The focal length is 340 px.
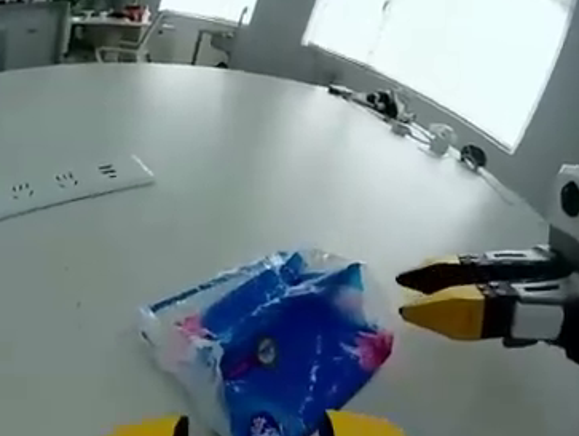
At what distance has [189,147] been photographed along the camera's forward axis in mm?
376

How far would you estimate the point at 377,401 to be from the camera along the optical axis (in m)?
0.176

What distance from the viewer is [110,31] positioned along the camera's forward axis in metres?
2.453

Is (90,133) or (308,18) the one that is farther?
(308,18)

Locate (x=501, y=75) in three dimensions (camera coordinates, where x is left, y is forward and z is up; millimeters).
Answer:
(-1341, 1675, 938)

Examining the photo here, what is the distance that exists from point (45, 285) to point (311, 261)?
0.180 meters

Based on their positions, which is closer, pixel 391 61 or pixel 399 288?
pixel 399 288

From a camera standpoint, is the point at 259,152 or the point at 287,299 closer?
the point at 287,299

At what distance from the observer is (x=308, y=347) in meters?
0.182

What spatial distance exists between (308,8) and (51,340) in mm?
2817

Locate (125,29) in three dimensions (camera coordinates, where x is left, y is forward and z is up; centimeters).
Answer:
(144.6, 252.2, 183.4)

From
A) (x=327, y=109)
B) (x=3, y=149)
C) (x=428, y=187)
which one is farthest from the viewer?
(x=327, y=109)

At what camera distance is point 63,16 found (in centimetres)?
90.7

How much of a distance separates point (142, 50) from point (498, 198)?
7.770 ft

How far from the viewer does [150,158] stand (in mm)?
325

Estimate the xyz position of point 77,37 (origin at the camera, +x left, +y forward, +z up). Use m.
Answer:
(2.900, 3.636, 2.762)

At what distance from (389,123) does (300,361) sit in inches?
45.48

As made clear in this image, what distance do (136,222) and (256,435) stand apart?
17.4 cm

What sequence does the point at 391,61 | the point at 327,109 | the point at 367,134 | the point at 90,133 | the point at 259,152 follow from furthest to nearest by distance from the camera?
the point at 391,61
the point at 327,109
the point at 367,134
the point at 259,152
the point at 90,133

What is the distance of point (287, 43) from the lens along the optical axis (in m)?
2.505

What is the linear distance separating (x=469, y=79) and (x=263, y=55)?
1.665 metres

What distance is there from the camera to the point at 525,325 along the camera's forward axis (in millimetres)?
133

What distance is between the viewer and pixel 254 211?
30.3 cm
